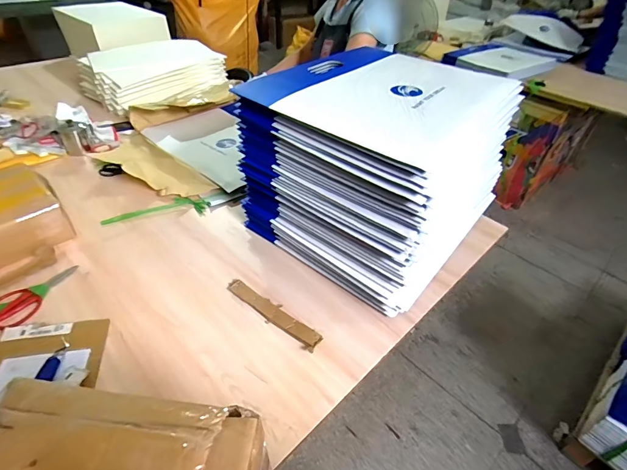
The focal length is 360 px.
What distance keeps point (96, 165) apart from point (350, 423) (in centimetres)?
127.6

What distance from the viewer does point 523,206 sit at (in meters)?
2.383

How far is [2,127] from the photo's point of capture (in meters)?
1.216

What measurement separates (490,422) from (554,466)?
229 mm

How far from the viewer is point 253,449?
0.379 meters

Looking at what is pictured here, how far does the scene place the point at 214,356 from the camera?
0.695 metres

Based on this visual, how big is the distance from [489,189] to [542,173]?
5.328 feet

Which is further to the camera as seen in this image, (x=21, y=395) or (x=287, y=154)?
(x=287, y=154)

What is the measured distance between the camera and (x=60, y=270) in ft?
2.736

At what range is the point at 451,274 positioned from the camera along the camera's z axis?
914 millimetres

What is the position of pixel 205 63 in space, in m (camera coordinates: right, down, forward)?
(-0.460, -0.733, 1.545)

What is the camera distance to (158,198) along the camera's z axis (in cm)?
105.2

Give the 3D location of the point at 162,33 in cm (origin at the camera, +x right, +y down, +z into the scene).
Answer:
(-71.9, -96.1, 173.2)

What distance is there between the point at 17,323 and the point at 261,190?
1.845 feet

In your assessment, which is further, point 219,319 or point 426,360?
point 426,360

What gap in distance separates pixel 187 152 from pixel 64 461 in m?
1.061

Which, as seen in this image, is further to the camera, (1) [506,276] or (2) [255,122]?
(1) [506,276]

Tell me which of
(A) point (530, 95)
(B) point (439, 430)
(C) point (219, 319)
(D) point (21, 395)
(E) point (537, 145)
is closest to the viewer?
(D) point (21, 395)

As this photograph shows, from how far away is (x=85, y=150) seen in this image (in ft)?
3.920

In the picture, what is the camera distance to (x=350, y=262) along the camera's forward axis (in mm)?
802

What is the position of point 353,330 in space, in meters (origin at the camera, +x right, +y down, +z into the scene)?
(0.086, 0.205, 0.772)

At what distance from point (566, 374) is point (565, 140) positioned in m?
1.441

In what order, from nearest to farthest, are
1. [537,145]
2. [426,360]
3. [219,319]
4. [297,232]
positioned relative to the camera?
[219,319], [297,232], [426,360], [537,145]
